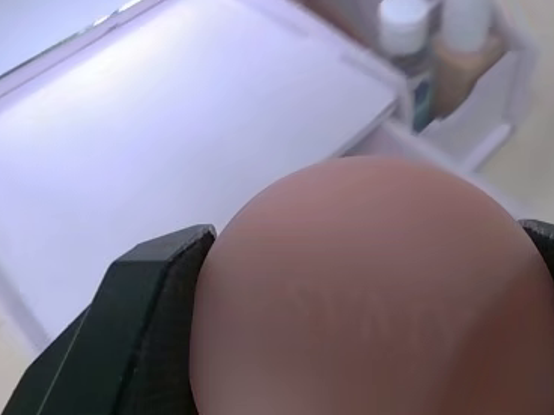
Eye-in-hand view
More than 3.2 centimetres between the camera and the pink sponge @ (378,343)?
Yes
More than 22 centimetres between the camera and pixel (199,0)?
Yes
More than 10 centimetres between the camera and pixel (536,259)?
No
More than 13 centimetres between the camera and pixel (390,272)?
No
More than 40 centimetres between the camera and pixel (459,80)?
No
